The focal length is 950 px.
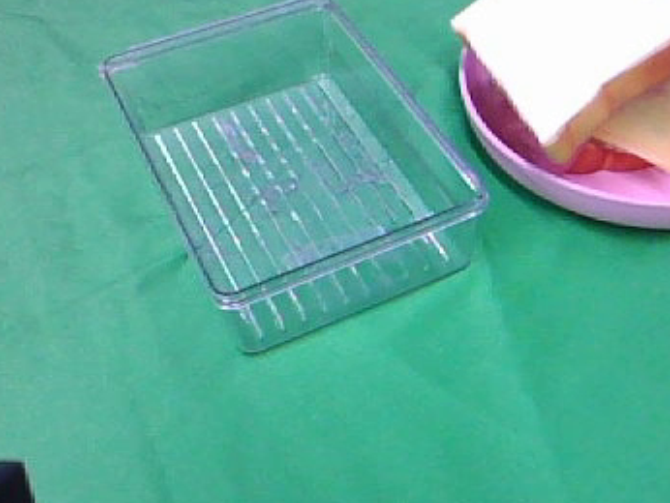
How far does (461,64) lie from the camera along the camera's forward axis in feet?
1.702

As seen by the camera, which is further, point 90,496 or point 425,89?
point 425,89

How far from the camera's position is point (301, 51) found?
22.10 inches

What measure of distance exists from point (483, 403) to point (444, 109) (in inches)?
7.84

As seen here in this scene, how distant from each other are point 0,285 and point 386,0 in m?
0.300

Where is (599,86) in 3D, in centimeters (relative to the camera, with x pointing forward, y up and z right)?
(43.8, 7.7, 12.3)

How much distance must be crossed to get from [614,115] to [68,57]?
333mm

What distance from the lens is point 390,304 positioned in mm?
455

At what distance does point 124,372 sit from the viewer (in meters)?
0.443

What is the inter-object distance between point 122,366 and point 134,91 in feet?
0.546

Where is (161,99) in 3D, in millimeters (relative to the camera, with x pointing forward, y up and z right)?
(545, 85, -96)

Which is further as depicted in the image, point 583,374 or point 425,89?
point 425,89

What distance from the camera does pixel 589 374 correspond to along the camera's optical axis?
420 mm

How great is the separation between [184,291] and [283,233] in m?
0.058

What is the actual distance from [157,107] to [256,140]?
58 mm

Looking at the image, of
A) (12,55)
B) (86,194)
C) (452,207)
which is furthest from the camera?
(12,55)

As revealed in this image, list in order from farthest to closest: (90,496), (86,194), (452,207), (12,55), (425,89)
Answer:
(12,55) > (425,89) > (86,194) > (452,207) > (90,496)

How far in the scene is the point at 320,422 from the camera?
1.362 ft

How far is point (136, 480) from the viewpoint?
15.94 inches

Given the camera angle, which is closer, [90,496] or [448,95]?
[90,496]

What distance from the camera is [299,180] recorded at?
51.7cm

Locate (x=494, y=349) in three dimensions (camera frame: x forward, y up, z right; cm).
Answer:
(43.3, -4.5, 7.3)

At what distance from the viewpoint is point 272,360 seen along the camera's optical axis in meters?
0.440
